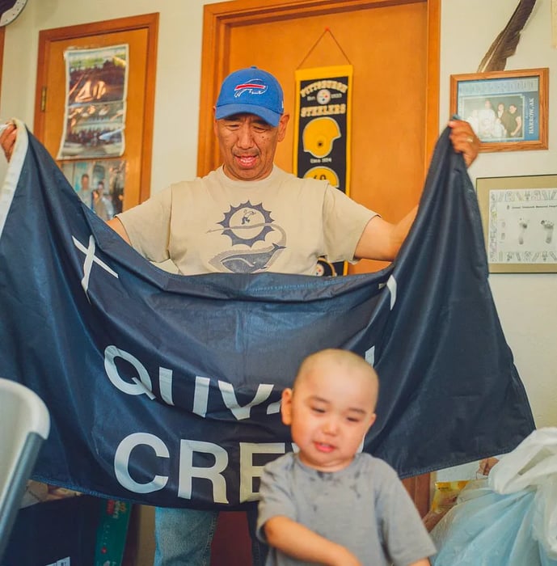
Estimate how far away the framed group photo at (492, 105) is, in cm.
235.5
